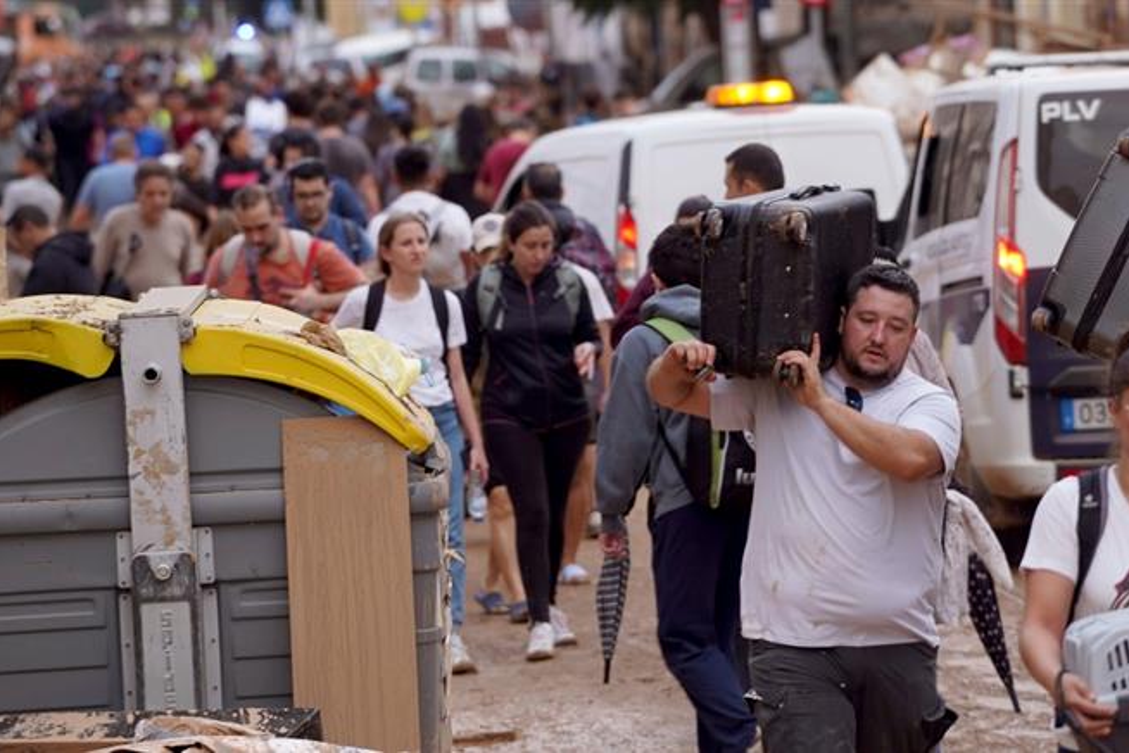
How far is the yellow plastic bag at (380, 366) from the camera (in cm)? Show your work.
Edges: (338, 329), (414, 388)
Real size ≈ 24.5 cm
Size in pixels = sqrt((414 - 338)^2 + (388 - 329)^2) = 96 px
Focal length ≈ 5320 px
Distance from the camera = focal length * real size / size in pixels = 5320 * 24.5 / 96 = 1357.7 cm
